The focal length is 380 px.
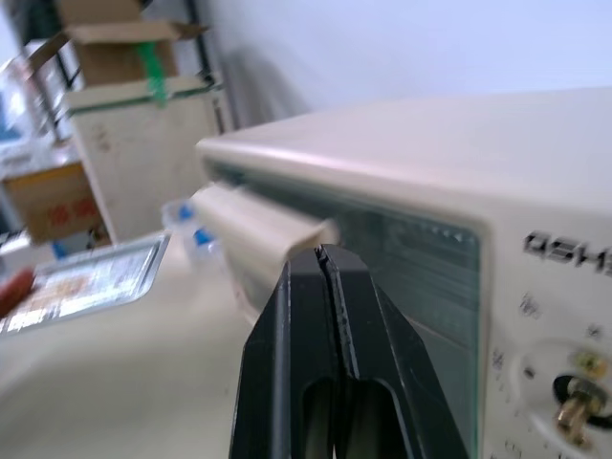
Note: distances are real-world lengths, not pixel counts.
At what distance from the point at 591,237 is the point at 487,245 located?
1.05 inches

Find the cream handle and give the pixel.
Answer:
[253,224]

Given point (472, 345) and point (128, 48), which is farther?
point (128, 48)

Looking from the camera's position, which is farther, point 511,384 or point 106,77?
point 106,77

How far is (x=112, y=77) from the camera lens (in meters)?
0.88

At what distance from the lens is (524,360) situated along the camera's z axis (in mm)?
132

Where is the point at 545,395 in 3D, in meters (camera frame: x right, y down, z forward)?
(0.084, 0.058, 0.129)

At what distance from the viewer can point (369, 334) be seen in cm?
6.3

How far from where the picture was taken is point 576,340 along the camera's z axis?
0.377 ft

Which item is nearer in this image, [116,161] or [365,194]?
[365,194]

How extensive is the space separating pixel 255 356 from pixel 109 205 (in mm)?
971

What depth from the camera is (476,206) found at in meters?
0.12

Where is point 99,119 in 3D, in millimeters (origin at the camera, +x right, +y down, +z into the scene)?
(-470, -254, 867)

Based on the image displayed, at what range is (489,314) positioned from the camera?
0.14 m

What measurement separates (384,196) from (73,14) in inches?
40.12

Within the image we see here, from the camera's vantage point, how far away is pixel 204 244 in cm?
57.0

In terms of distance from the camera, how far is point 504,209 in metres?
0.11

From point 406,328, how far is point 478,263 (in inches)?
2.98
